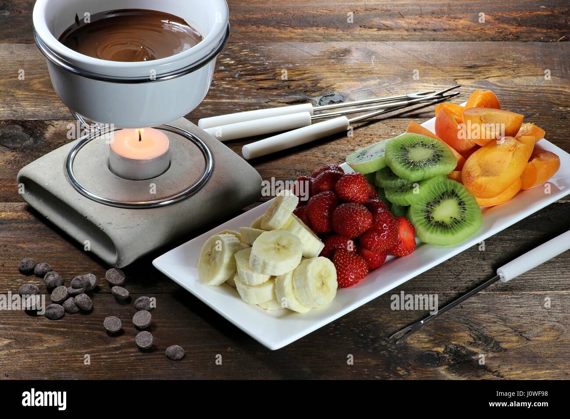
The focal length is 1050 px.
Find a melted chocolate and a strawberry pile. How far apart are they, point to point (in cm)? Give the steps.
Melted chocolate: at (130, 36), depth ≈ 67.1 cm
Strawberry pile: at (351, 222), depth ≈ 65.1 cm
Difference across the image ≈ 18.4 cm
Depth difference = 67.1 − 65.1 = 2.0 cm
Straight-line distance = √(difference across the image² + depth difference²) = √(18.4² + 2.0²) = 18.5 cm
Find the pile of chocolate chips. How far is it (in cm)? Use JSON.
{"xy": [85, 302], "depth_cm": 65.7}
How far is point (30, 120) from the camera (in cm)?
80.2
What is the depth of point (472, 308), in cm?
67.3
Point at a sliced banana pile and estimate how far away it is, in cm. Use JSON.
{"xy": [272, 261], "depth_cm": 62.1}
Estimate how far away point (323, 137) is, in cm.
79.9
